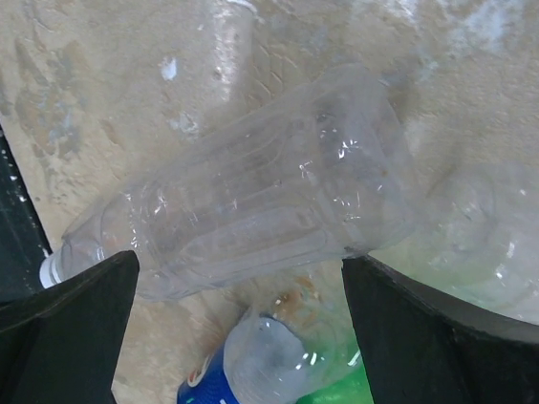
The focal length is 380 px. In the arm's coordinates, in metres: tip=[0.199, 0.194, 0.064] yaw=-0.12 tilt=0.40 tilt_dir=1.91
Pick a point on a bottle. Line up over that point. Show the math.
Bottle: at (269, 189)
Going straight down, the gripper lands at: (257, 194)
Gap right in the image: about 0.007 m
Gap up in the image: about 0.010 m
Image right, in the arm's axes = (cos(yaw), sin(yaw)) = (cos(-0.12), sin(-0.12)) = (0.993, -0.120)
Image up, in the arm's axes = (-sin(yaw), cos(yaw)) = (0.120, 0.993)
Move = gap right * image right + gap up * image up = 0.007 * (0.993, -0.120) + 0.010 * (0.120, 0.993) = (0.008, 0.009) m
New position = tip + move = (0.199, 0.194) + (0.008, 0.009) = (0.207, 0.203) m
Length of the move = sqrt(0.008^2 + 0.009^2) = 0.012 m
Lined up already (within 0.02 m)? 0.012 < 0.02, so yes
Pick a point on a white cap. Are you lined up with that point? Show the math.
White cap: at (49, 277)
Going straight down, the gripper lands at: (257, 194)
Gap right in the image: about -0.116 m
Gap up in the image: about -0.050 m
Image right, in the arm's axes = (cos(yaw), sin(yaw)) = (cos(-0.12), sin(-0.12)) = (0.993, -0.120)
Image up, in the arm's axes = (-sin(yaw), cos(yaw)) = (0.120, 0.993)
Move = gap right * image right + gap up * image up = -0.116 * (0.993, -0.120) + (-0.050) * (0.120, 0.993) = (-0.121, -0.036) m
New position = tip + move = (0.199, 0.194) + (-0.121, -0.036) = (0.078, 0.158) m
Length of the move = sqrt((-0.121)^2 + (-0.036)^2) = 0.126 m
Lined up (within 0.02 m)? 0.126 >= 0.02, so no
